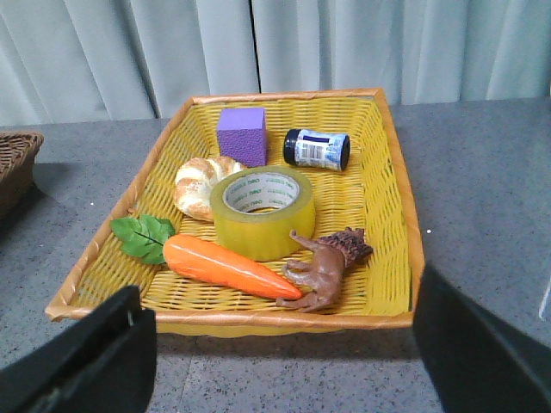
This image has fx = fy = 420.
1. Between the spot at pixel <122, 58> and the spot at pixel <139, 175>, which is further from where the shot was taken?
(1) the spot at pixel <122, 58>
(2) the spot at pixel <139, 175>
(1) the spot at pixel <122, 58>
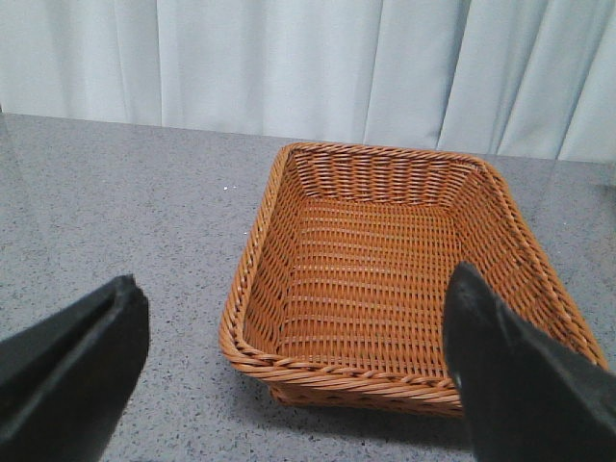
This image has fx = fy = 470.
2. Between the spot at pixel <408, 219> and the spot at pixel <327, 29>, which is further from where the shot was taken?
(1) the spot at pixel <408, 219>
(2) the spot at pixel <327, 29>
(2) the spot at pixel <327, 29>
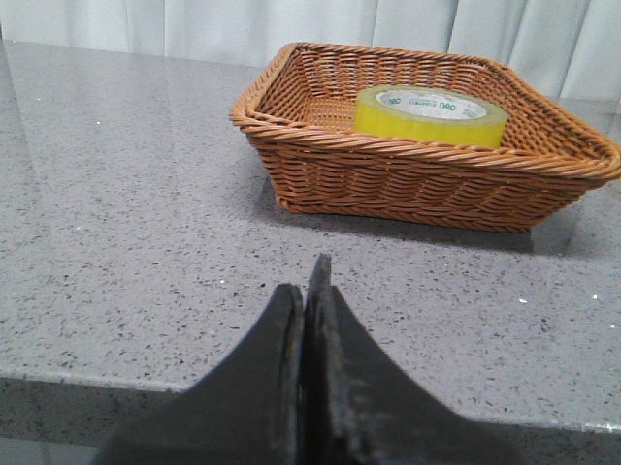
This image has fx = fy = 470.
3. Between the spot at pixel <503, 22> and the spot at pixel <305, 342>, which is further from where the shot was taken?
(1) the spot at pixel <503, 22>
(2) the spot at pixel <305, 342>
(1) the spot at pixel <503, 22>
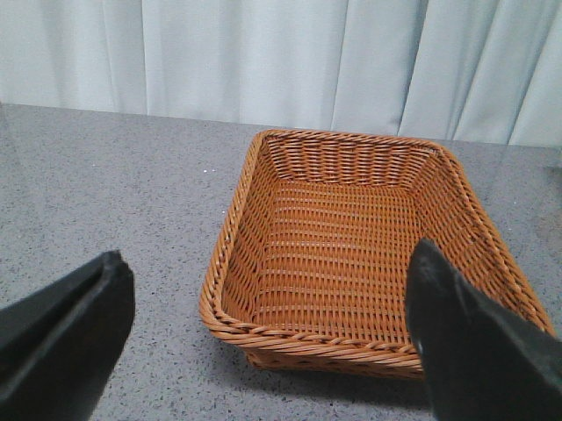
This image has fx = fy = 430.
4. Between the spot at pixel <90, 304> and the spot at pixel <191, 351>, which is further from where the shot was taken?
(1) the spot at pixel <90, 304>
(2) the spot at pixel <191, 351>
(2) the spot at pixel <191, 351>
